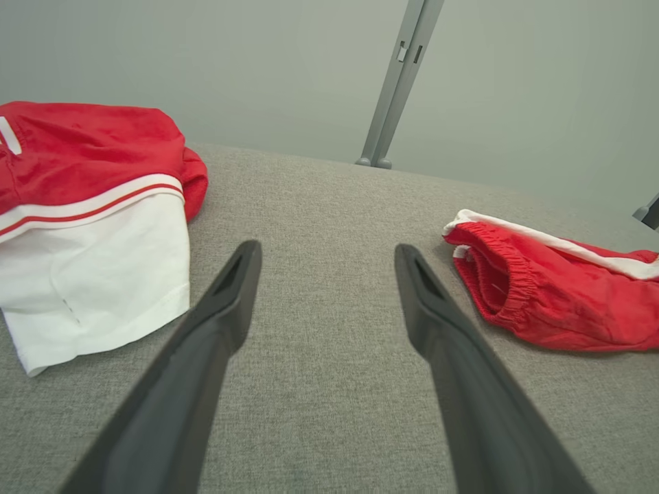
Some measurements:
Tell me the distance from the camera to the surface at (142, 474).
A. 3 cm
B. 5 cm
B.
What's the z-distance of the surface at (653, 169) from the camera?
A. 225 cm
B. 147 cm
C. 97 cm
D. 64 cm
C.
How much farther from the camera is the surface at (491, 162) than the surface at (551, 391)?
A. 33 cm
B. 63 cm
B.
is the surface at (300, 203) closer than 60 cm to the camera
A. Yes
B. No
A.
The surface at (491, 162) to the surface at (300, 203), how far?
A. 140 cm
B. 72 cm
B.
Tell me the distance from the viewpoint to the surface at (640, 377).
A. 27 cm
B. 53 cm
A.
